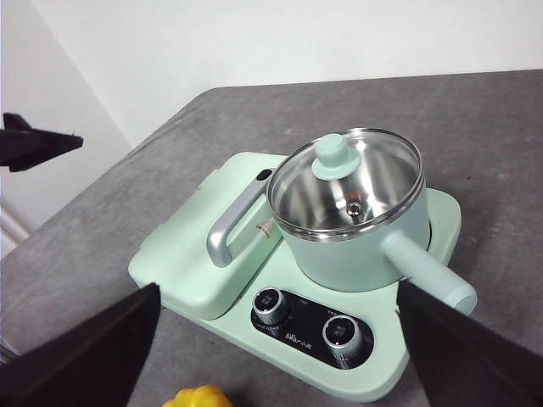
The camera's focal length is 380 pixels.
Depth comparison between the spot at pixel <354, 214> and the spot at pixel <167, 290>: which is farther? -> the spot at pixel <167, 290>
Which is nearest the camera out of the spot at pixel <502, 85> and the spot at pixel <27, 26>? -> the spot at pixel <502, 85>
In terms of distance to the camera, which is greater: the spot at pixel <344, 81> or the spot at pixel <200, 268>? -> the spot at pixel <344, 81>
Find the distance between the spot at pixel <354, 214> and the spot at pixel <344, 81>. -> 0.58 meters
